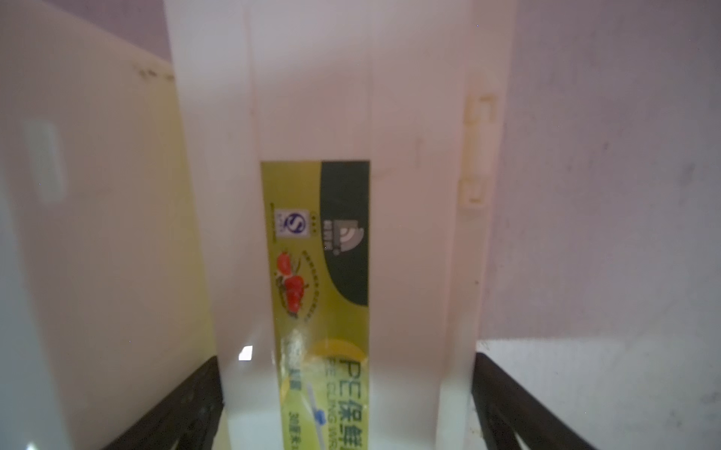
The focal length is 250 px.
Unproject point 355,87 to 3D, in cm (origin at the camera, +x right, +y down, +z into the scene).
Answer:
(0.1, -3.3, 6.5)

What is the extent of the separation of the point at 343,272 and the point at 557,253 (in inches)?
3.43

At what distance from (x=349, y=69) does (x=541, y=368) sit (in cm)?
13.4

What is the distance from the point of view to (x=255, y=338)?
8.1cm

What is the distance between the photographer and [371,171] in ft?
0.221

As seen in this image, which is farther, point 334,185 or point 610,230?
point 610,230

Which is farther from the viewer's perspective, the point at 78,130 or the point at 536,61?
the point at 536,61

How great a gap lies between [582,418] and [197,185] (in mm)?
176

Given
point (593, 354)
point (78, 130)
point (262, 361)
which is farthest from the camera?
point (593, 354)

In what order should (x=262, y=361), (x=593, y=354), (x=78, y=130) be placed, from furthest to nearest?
(x=593, y=354)
(x=262, y=361)
(x=78, y=130)

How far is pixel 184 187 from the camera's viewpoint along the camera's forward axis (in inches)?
3.41

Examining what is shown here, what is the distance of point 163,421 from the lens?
2.54 inches

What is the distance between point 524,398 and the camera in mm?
70

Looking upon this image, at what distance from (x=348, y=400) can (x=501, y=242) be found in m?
0.079

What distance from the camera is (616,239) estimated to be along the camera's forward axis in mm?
94

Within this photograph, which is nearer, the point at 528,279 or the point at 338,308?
the point at 338,308

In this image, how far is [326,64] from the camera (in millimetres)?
64

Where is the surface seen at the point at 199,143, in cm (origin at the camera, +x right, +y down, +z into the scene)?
(-4.1, -2.0, 6.8)

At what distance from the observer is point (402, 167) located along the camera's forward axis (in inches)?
2.65

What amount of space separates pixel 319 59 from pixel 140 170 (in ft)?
0.200

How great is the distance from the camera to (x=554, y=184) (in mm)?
94

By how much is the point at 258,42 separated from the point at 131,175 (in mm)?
51

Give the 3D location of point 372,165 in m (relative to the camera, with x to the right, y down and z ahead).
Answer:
(0.006, -0.015, 0.067)
